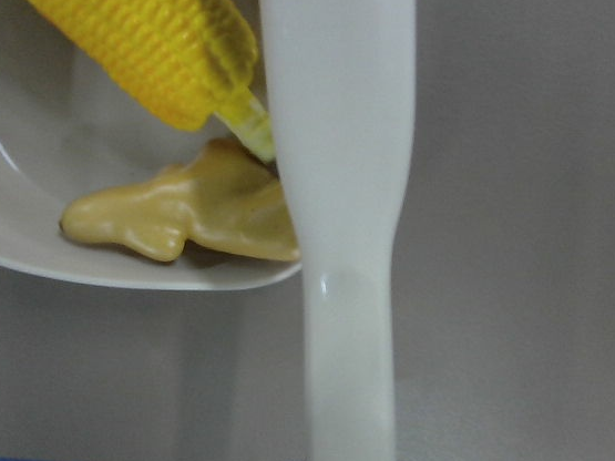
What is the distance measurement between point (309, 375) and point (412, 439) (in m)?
0.170

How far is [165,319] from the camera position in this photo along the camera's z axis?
0.252 metres

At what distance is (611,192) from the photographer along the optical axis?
0.818ft

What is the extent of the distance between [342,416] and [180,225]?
115 millimetres

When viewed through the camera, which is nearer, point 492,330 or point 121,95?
point 121,95

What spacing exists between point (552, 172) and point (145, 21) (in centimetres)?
19.3

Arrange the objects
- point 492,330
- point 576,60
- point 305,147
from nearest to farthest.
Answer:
point 305,147, point 576,60, point 492,330

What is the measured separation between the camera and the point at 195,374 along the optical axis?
0.258 m

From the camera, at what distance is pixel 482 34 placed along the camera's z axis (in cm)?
23.1

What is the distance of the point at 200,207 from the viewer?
0.210m

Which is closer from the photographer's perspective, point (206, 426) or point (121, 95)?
point (121, 95)

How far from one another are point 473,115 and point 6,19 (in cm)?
21.4

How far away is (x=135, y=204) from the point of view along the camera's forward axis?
20.8 cm

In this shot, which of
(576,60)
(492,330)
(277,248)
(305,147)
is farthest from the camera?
(492,330)

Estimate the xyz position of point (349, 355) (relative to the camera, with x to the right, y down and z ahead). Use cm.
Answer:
(1.0, 3.0, 12.5)

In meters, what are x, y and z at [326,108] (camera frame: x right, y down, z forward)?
(0.004, -0.029, 0.121)

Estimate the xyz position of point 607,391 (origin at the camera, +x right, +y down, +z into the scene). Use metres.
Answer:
(0.157, 0.084, 0.271)

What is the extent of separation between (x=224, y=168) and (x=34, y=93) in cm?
9.5

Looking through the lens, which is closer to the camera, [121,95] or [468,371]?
[121,95]

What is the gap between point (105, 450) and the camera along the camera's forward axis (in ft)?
0.867

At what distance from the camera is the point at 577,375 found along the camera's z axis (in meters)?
0.268

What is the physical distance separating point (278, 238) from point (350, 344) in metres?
0.093

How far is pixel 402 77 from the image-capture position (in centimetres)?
12.4
